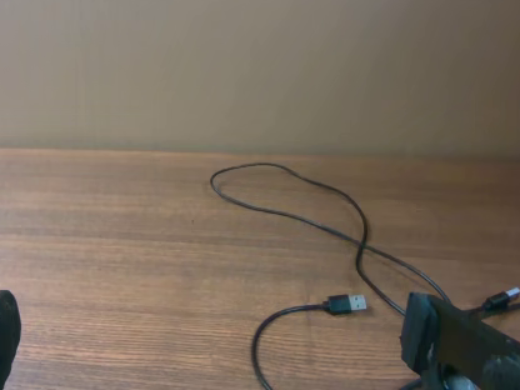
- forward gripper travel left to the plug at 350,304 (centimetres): 18.7
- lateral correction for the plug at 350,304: right
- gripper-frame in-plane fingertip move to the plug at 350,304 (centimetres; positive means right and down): (11.0, 17.5)
